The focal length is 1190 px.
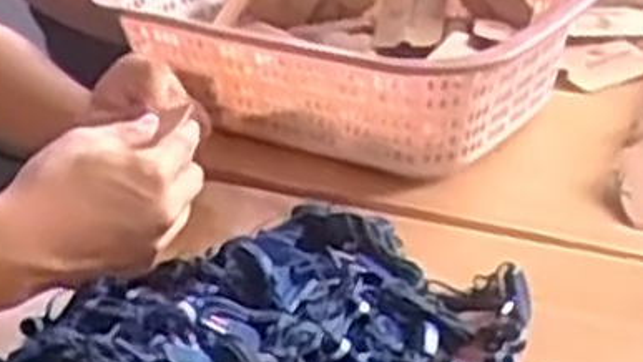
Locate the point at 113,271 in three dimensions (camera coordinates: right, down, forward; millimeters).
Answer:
(-123, 54, 700)

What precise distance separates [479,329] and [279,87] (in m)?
0.283

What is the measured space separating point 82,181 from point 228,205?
0.204m

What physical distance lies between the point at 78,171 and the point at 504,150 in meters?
0.350

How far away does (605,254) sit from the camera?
0.759 metres

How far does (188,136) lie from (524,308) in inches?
9.10

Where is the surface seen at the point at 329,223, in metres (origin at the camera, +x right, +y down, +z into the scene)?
(0.005, 0.026, 0.735)

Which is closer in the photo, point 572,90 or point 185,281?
point 185,281

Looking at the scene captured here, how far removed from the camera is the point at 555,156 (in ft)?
2.887

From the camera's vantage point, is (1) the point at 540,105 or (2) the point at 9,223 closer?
(2) the point at 9,223

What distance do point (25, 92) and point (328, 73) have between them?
0.947 ft

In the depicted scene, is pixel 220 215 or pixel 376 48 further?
pixel 376 48

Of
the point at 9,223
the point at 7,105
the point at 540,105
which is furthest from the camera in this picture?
the point at 7,105

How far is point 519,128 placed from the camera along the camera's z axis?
0.907 m

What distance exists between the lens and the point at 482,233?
79.1 centimetres

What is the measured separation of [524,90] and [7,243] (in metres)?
0.411

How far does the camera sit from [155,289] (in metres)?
0.733

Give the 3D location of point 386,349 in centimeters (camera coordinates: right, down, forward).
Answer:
(3.3, 8.7, 60.7)

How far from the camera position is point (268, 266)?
65.2 cm

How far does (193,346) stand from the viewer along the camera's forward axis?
1.871 feet

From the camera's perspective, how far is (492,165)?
0.864 metres

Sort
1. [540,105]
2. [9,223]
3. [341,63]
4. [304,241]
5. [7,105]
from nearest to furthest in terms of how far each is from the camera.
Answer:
[9,223], [304,241], [341,63], [540,105], [7,105]

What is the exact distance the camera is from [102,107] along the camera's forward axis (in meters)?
0.856
